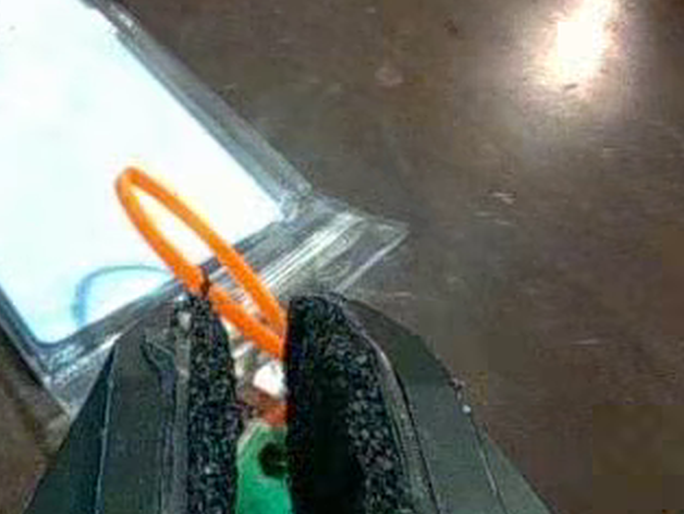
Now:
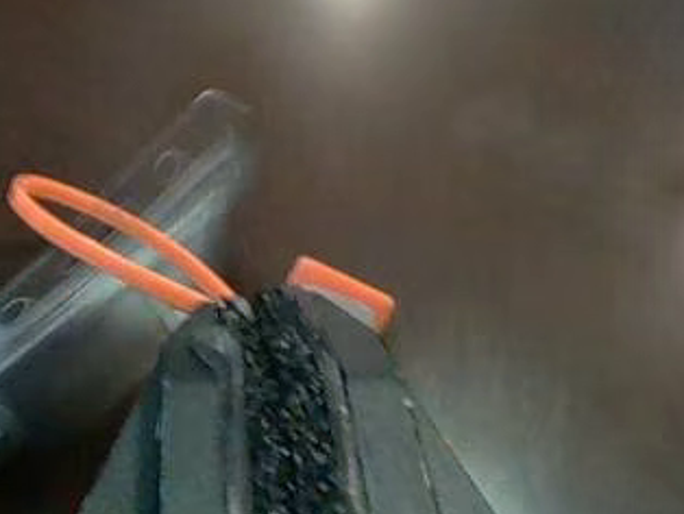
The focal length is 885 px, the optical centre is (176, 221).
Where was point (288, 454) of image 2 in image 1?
on the gripper
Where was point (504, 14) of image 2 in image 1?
out of view
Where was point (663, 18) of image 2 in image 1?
out of view
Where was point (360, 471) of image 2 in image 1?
on the gripper
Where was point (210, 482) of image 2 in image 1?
on the gripper
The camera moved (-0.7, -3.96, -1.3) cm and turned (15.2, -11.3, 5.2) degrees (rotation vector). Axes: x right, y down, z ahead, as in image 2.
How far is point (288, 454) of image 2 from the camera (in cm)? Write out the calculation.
In image 1: it moves with the camera, so can't triangulate
Depth ≈ 7.8 cm
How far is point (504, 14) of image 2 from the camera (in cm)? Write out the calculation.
In image 1: out of view, so can't triangulate
Depth ≈ 34.4 cm
